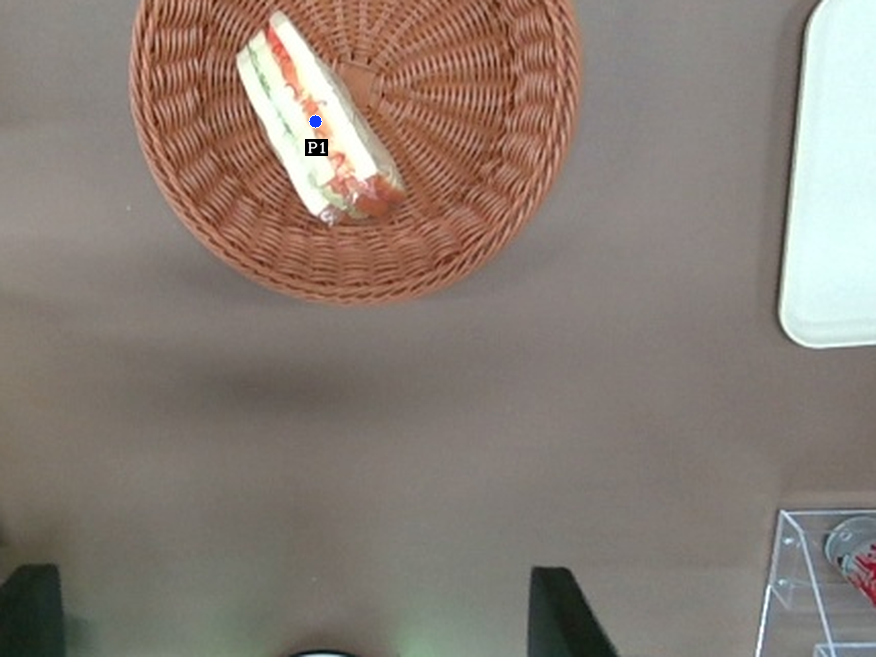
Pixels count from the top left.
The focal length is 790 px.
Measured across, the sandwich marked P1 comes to 2.2in.
